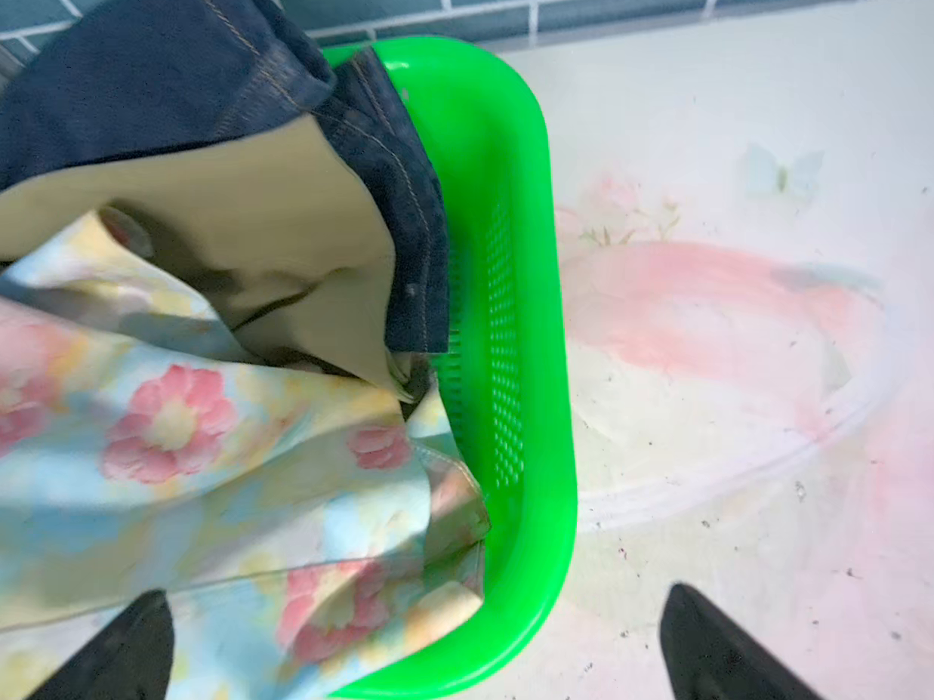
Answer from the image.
- In the unaltered camera image, is the khaki skirt at (256, 214) to the left or right of the gripper?
= left
- After a vertical flip of this frame, where would the denim skirt at (146, 72) appear: right or left?
= left
- For someone looking through this camera's viewfinder, is the khaki skirt at (256, 214) on their left or right?
= left
- To keep clear of the denim skirt at (146, 72), should the operator jog the gripper to the right or left, as seen in the camera image?
= right
